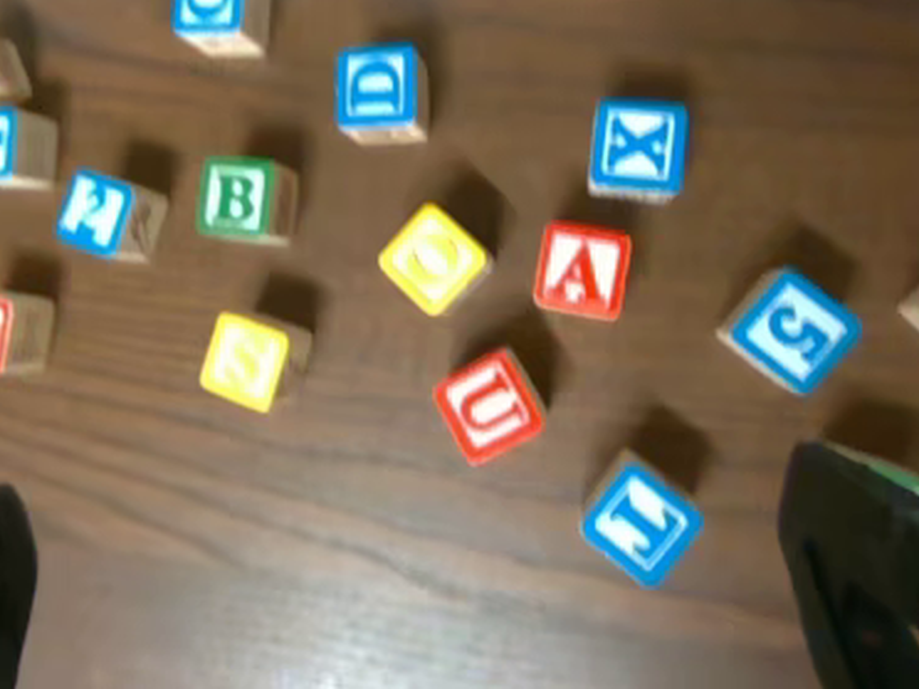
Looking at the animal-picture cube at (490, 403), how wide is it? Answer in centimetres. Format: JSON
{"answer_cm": 3.2}

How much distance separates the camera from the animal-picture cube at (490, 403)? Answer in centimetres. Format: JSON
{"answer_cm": 28.3}

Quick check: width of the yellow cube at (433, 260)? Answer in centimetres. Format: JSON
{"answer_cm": 3.3}

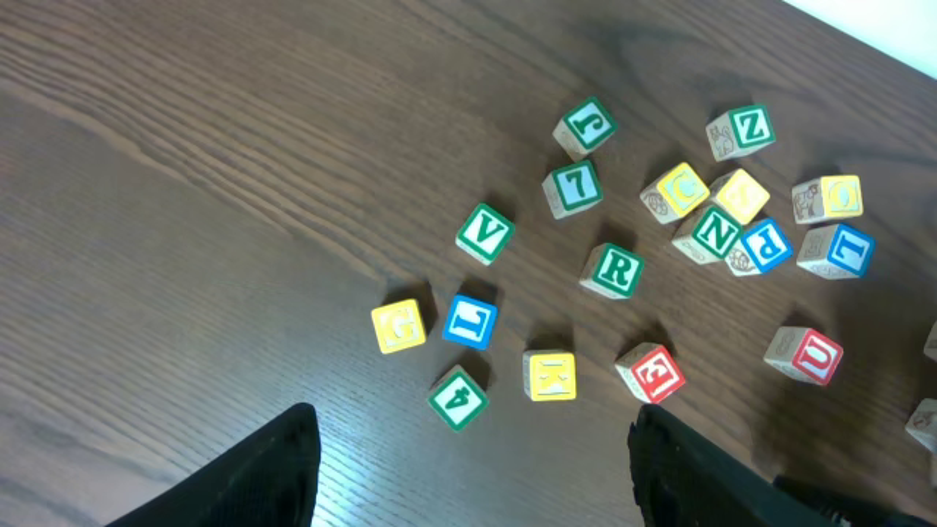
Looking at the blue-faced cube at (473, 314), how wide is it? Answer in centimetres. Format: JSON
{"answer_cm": 3.1}

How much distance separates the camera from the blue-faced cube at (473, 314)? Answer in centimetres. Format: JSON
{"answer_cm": 31.7}

